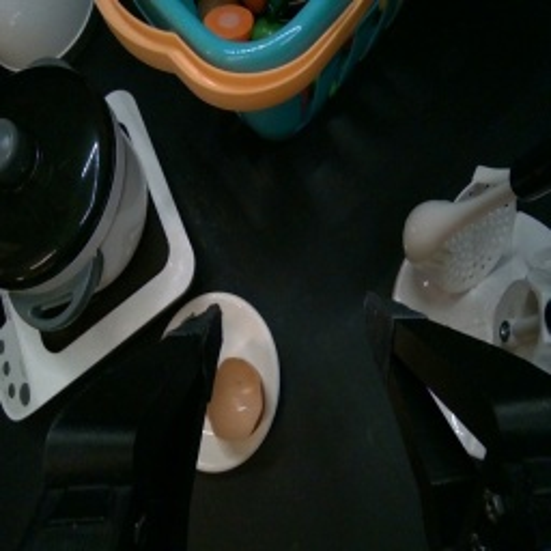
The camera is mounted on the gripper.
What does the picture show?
Black gripper jaws reach over a dark surface holding a brown egg on a small white dish, a lidded pot, a teal and orange basket, and white utensils on a plate.

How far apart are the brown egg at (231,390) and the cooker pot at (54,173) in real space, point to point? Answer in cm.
Approximately 15.2 centimeters.

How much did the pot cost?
Can't tell from the photo.

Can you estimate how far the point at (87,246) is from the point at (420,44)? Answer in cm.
Somewhere around 29.3 centimeters.

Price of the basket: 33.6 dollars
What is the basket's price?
The basket's price is 33.6 dollars.

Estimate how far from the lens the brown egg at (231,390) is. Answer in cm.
About 23.2 centimeters.

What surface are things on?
A dark, black surface.

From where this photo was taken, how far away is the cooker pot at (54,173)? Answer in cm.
20.6 centimeters, roughly.

